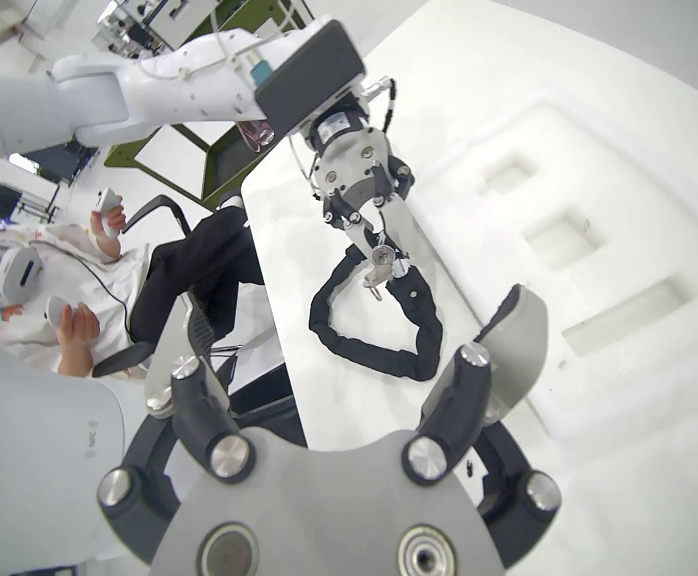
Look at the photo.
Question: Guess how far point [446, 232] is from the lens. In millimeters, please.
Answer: 291 mm

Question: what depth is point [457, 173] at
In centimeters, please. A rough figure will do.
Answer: 30 cm

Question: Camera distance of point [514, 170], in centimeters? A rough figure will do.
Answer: 28 cm

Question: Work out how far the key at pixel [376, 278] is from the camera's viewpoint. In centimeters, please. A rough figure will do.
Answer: 21 cm

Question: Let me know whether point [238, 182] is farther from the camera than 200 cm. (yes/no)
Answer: No

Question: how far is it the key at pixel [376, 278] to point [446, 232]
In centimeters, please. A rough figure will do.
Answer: 13 cm

